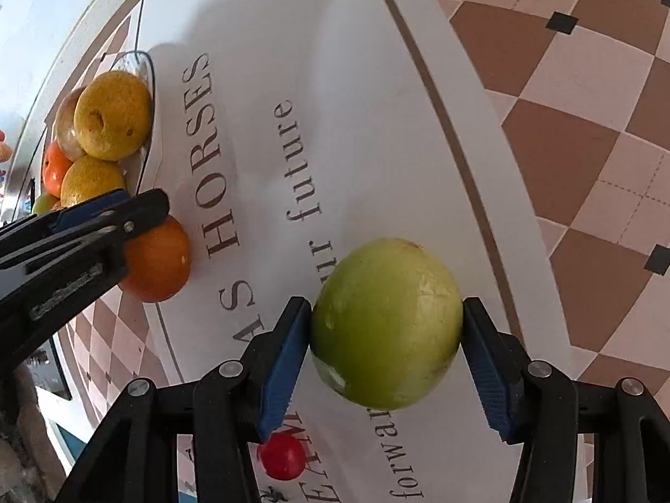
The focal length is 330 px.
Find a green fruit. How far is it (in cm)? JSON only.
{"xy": [387, 316], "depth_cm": 9.4}
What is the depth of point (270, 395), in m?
0.069
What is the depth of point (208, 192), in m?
0.181
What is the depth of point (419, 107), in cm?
14.5
